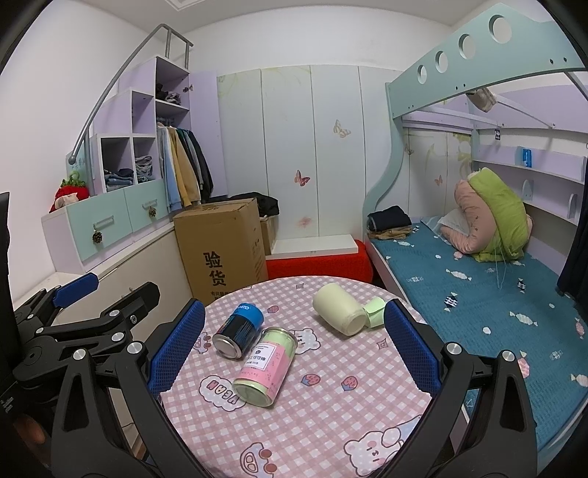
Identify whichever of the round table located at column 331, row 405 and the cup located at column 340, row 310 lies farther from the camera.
the cup
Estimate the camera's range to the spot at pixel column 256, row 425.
~24.9cm
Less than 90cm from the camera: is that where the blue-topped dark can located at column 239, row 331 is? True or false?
true
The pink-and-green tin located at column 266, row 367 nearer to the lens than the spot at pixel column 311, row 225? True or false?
true
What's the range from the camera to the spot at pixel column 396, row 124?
~153.6cm
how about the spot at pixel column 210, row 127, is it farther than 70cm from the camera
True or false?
true
